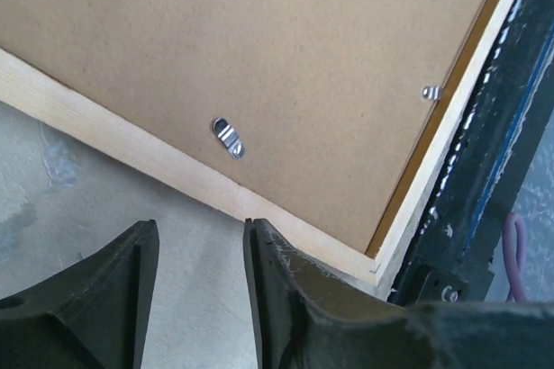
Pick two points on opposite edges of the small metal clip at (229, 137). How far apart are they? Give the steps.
Actual size ≈ 2.2 cm
Endpoints: (215, 119), (243, 155)
Size in the image = sqrt((243 - 215)^2 + (155 - 119)^2) = 46 px
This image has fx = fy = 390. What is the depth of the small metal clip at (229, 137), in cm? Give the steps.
Depth = focal length * actual size / size in the image = 390 * 2.2 / 46 = 18.7 cm
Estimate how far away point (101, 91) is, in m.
0.14
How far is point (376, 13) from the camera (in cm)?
20.8
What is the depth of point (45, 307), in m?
0.07
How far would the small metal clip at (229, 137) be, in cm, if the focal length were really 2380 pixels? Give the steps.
Depth = focal length * actual size / size in the image = 2380 * 2.2 / 46 = 113.8 cm
